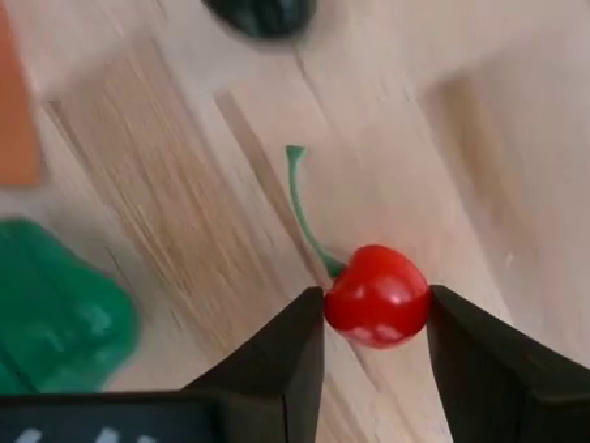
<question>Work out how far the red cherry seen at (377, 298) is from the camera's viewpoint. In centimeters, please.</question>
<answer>The depth is 10.1 centimeters.</answer>
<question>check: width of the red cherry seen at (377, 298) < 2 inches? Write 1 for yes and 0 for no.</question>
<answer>1</answer>
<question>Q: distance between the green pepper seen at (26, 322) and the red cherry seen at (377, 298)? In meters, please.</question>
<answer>That's roughly 0.080 meters.</answer>
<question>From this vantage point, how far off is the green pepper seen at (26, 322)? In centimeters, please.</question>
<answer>Its depth is about 9.4 centimeters.</answer>
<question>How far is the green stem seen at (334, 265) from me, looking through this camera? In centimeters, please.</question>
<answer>That's 12.1 centimeters.</answer>
